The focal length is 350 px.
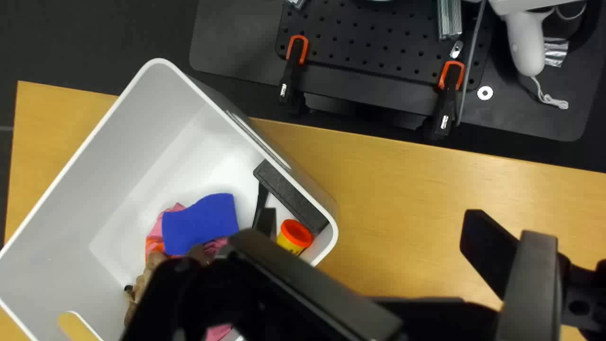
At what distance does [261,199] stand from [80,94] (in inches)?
14.23

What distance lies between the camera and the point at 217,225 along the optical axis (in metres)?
0.522

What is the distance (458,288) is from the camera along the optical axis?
1.631 ft

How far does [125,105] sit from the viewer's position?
16.05 inches

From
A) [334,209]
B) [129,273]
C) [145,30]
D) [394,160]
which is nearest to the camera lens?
[334,209]

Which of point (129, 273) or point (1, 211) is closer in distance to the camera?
point (129, 273)

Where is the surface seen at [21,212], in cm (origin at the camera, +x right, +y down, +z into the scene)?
(-50.9, 7.2, 62.6)

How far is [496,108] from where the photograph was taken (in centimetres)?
49.4

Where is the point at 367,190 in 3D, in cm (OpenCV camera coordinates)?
(9.3, 2.7, 51.0)

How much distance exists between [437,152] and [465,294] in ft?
0.678

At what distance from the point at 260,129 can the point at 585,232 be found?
46.6 cm

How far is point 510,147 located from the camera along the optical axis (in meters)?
0.918

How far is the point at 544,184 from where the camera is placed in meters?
0.467

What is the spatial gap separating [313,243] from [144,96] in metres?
0.293

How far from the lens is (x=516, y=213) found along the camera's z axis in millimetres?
476

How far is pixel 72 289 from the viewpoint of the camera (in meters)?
0.545

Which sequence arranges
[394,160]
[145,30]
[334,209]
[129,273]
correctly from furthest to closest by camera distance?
[145,30], [129,273], [394,160], [334,209]

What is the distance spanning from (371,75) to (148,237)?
426mm

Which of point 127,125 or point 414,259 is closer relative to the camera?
point 127,125

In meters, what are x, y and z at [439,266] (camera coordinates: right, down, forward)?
(0.193, 0.136, 0.500)

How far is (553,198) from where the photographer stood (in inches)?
18.36

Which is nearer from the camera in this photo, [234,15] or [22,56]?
[234,15]

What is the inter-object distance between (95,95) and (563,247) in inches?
29.30
